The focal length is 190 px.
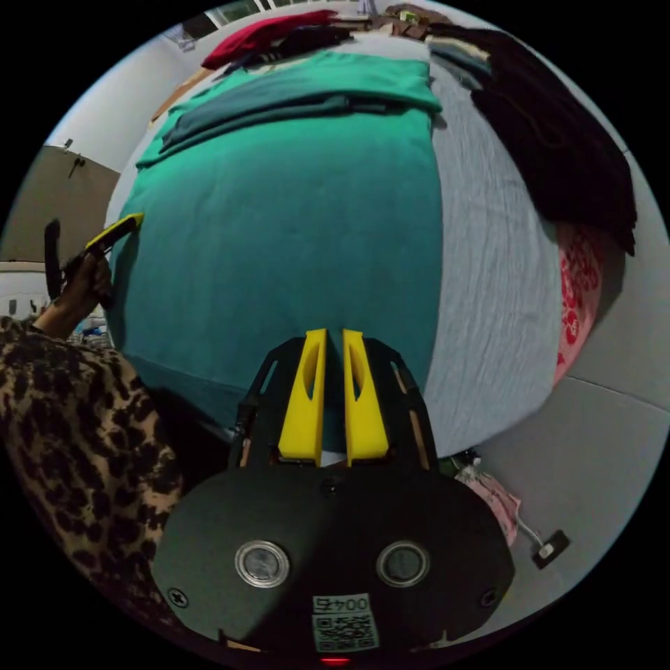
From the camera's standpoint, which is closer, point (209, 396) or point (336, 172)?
point (336, 172)

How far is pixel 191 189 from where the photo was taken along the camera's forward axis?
181 mm

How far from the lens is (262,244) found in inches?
6.93

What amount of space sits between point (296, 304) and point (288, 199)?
11.6 cm

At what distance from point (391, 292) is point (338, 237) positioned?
7.1 centimetres

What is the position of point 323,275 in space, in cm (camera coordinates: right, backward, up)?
(-1.1, -17.2, 5.8)

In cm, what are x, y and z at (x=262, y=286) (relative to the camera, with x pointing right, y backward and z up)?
(-7.2, -17.8, 5.2)

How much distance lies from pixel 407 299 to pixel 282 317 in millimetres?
115

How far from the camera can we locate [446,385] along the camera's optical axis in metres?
0.175

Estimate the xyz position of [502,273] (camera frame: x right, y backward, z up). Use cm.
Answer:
(18.2, -15.9, 7.1)

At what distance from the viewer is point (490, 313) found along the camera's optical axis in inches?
6.47

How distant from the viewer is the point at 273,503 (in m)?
0.040

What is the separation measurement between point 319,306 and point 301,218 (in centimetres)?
9.3

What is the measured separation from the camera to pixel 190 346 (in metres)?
0.192

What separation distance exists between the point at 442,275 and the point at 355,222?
9.7 centimetres

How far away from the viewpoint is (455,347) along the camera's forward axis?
6.74 inches

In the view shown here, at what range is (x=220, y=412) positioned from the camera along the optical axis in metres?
0.193

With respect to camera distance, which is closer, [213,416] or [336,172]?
[336,172]

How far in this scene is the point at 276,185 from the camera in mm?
170

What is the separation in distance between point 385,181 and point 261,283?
16.5 cm
